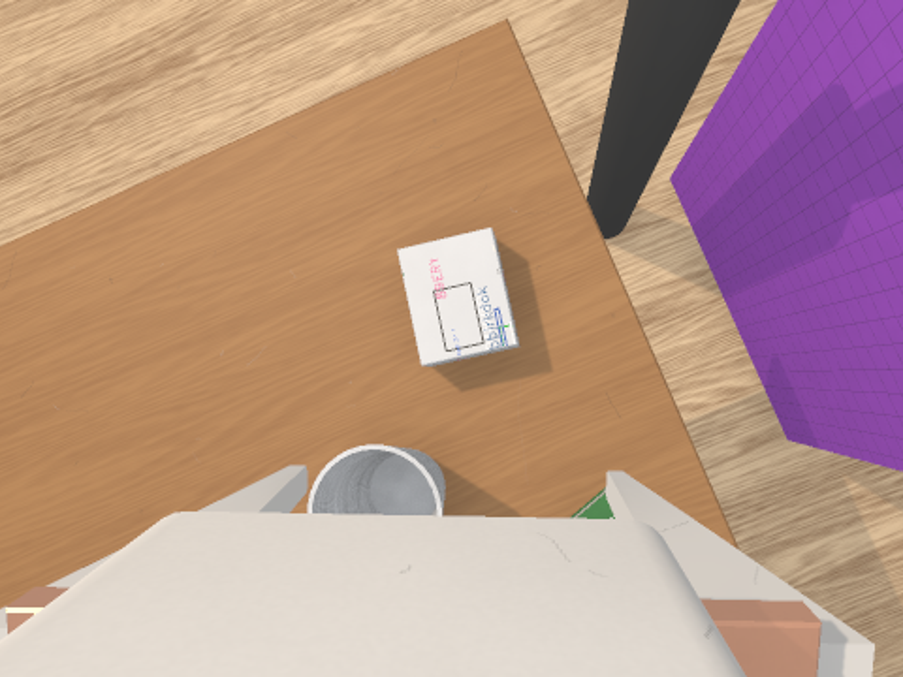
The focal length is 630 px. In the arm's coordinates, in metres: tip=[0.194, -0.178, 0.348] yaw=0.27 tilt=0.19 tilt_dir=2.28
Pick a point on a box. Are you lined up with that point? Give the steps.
Box: at (458, 298)
Where the gripper would land: (516, 412)
Error right in the picture ≈ -0.040 m
Error up in the picture ≈ 0.080 m
Picture right, in the arm's axes = (cos(yaw), sin(yaw)) = (cos(0.27), sin(0.27)) = (0.964, 0.267)
Picture up, in the arm's axes = (-sin(yaw), cos(yaw)) = (-0.267, 0.964)
Move = error right · picture right + error up · picture up = -0.040 · (0.964, 0.267) + 0.080 · (-0.267, 0.964) = (-0.060, 0.066) m
Goal = tip + move = (0.194, -0.178) + (-0.060, 0.066) = (0.134, -0.112) m
Distance to move = √((-0.060)² + 0.066²) = 0.089 m
Lined up (within 0.02 m)? 0.089 ≥ 0.02, so no
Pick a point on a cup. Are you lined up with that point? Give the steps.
Cup: at (379, 484)
Where the gripper would land: (516, 412)
Error right in the picture ≈ -0.101 m
Error up in the picture ≈ -0.055 m
Picture right, in the arm's axes = (cos(yaw), sin(yaw)) = (cos(0.27), sin(0.27)) = (0.964, 0.267)
Picture up, in the arm's axes = (-sin(yaw), cos(yaw)) = (-0.267, 0.964)
Move = error right · picture right + error up · picture up = -0.101 · (0.964, 0.267) + (-0.055) · (-0.267, 0.964) = (-0.083, -0.080) m
Goal = tip + move = (0.194, -0.178) + (-0.083, -0.080) = (0.111, -0.258) m
Distance to move = √((-0.083)² + (-0.080)²) = 0.115 m
Lined up (within 0.02 m)? 0.115 ≥ 0.02, so no
